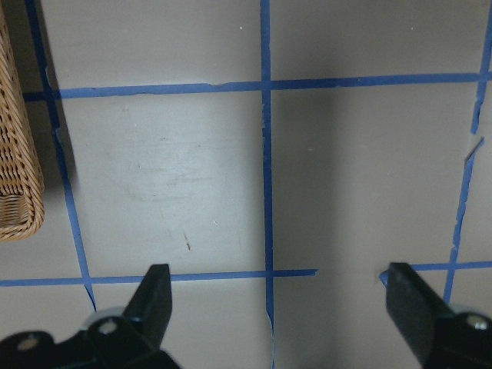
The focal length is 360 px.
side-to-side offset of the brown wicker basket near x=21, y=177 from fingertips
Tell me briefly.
Looks like 25.4 cm left.

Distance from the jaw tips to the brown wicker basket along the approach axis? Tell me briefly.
20.8 cm forward.

